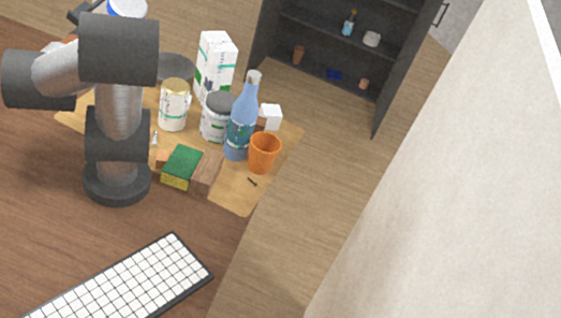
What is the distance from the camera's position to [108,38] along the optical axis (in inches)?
26.65

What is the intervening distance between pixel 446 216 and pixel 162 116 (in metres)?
0.692

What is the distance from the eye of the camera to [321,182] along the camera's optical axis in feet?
7.745

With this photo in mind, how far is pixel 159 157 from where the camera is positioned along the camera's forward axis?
40.68 inches

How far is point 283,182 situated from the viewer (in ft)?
7.523

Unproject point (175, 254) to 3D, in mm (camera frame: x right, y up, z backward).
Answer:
(-199, -179, -878)

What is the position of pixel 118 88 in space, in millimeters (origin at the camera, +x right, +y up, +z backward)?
(-260, 113, -742)

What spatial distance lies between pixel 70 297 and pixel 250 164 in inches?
19.28

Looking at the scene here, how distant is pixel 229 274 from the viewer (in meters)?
1.839

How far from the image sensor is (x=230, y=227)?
980 millimetres

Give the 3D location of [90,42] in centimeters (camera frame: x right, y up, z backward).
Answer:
(-27.6, 16.9, -67.0)

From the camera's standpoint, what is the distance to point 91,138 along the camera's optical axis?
82.9 cm

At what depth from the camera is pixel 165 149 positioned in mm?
1094

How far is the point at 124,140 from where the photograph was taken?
0.848m

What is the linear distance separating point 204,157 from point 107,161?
224 millimetres
